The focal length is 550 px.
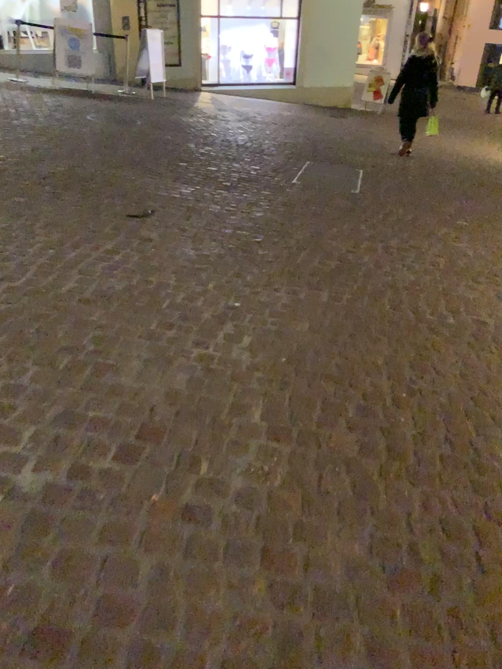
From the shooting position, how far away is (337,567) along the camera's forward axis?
143 centimetres

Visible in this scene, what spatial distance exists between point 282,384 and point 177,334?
55 centimetres

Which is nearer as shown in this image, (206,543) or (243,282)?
(206,543)

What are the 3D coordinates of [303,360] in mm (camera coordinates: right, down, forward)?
(226, 141, 2340)

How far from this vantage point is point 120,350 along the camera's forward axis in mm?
2256

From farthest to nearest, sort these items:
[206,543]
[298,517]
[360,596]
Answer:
[298,517] > [206,543] > [360,596]

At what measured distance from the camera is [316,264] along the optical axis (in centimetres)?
338

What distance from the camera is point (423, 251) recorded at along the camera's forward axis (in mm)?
3877

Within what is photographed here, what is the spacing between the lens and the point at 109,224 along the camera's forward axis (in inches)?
143

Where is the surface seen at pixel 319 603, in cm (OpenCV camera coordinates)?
(17, 67, 133)

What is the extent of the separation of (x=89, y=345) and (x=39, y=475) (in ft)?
2.47

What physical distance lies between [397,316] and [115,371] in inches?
58.5

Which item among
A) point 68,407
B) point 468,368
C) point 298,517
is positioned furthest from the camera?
point 468,368

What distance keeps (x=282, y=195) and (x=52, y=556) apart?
12.5 feet

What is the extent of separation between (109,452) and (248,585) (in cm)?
62

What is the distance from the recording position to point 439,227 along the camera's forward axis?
14.6 ft

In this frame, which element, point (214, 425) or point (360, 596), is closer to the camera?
point (360, 596)

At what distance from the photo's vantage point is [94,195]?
420 cm

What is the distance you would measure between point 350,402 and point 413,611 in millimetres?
861

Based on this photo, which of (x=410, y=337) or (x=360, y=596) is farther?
(x=410, y=337)

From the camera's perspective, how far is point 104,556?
1.39 m

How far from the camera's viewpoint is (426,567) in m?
1.47

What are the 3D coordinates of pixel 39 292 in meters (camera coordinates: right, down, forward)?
(-1.01, -0.17, 2.64)
